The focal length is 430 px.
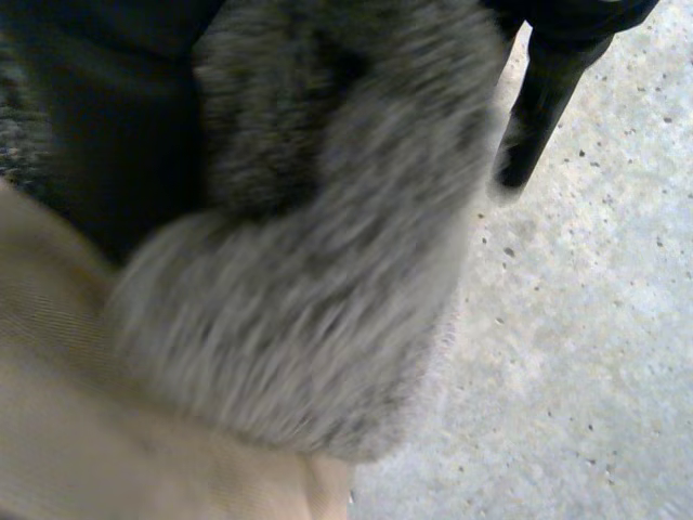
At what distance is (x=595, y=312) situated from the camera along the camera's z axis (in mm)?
494

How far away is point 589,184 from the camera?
49.6 cm

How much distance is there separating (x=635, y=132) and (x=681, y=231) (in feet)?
0.418

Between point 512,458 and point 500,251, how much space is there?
0.242 meters

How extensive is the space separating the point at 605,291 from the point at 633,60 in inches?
10.80

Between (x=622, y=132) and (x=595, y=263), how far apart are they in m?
0.157

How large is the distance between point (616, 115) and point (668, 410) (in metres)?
0.349

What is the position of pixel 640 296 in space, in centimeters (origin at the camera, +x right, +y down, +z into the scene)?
(34.8, 4.7, 49.3)

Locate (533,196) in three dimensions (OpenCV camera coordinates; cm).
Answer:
(22.3, -7.0, 49.7)

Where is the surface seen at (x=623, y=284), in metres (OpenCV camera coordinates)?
(0.327, 0.033, 0.494)

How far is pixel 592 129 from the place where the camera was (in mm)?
496

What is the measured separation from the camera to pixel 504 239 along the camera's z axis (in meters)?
0.497

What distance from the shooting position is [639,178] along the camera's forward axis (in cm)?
49.5

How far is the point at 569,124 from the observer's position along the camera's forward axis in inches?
19.56

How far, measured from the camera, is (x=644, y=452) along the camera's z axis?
492 mm

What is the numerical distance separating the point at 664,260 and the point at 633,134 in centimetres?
15.1

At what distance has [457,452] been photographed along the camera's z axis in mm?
496

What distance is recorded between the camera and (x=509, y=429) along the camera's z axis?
49.5 centimetres
